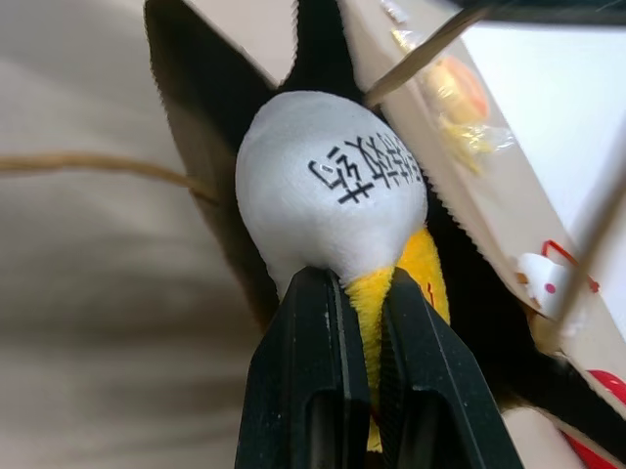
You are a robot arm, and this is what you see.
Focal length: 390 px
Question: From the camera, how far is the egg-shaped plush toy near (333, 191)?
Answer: Roughly 0.08 metres

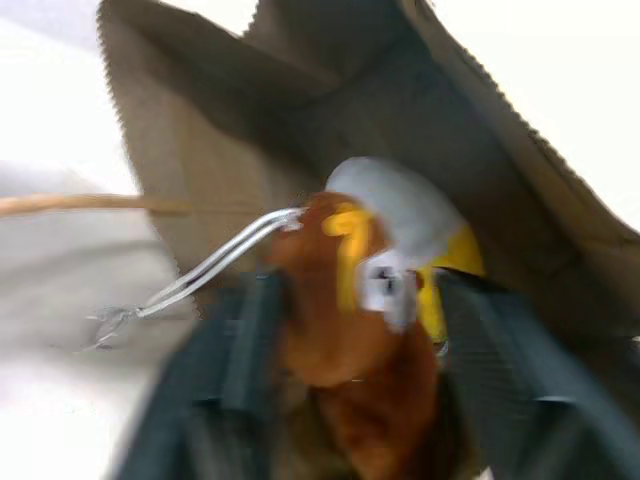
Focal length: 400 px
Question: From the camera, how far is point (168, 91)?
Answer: Roughly 0.13 metres

